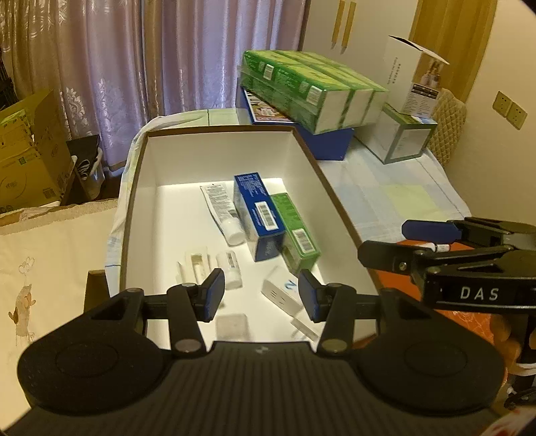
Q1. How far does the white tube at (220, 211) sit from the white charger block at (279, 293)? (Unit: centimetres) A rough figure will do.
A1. 17 centimetres

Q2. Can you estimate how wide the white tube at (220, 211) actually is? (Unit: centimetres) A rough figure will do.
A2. 4 centimetres

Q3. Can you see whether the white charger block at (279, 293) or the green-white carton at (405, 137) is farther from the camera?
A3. The green-white carton

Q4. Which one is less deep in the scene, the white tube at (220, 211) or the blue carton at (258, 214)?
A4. The blue carton

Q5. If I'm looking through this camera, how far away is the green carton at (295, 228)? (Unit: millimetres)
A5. 334 millimetres

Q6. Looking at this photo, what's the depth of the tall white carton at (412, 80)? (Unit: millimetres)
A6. 453 millimetres

